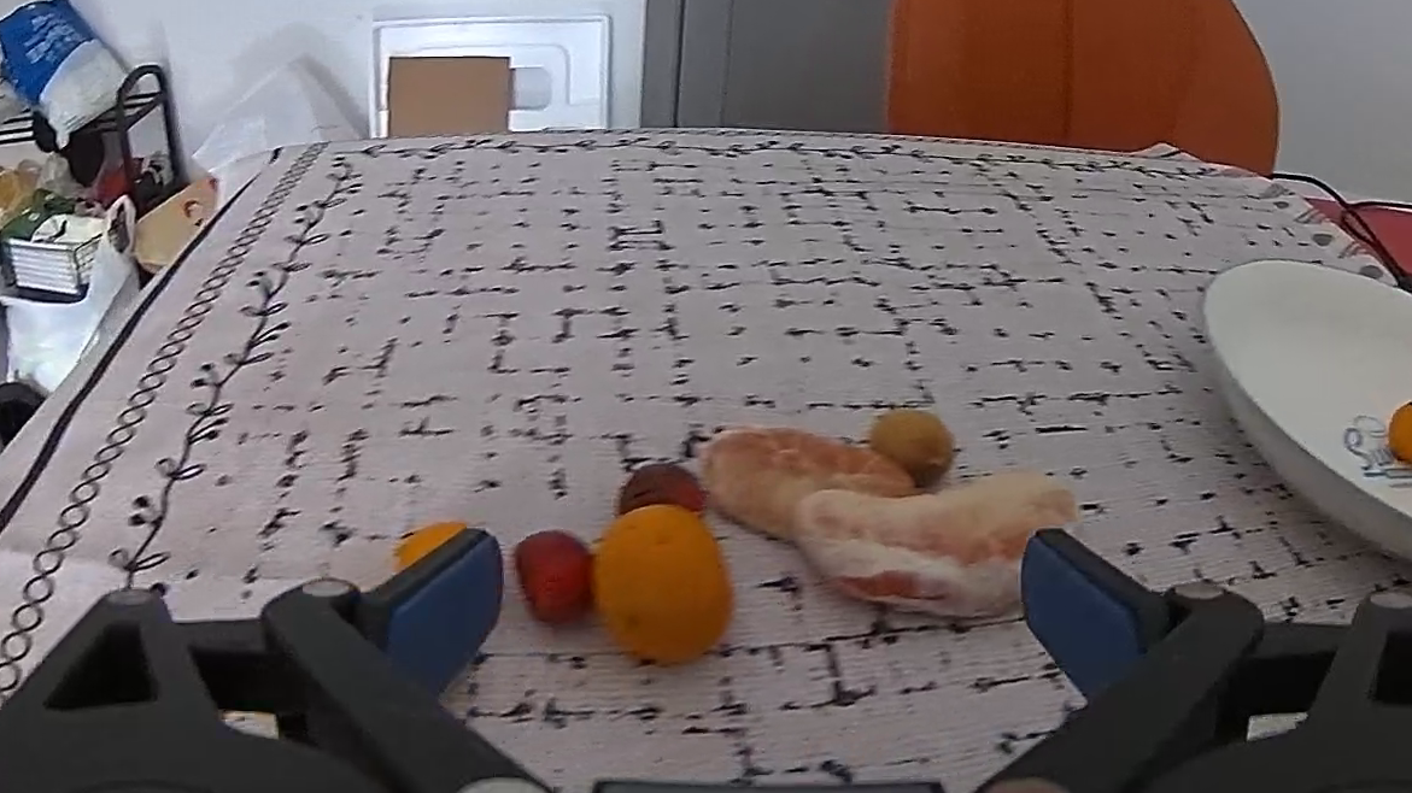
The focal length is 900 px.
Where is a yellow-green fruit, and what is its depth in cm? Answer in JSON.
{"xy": [912, 440], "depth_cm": 27.6}
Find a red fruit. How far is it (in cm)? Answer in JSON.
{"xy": [550, 565], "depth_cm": 21.7}
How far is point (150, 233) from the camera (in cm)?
136.3
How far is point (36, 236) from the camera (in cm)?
119.3
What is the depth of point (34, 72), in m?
1.218
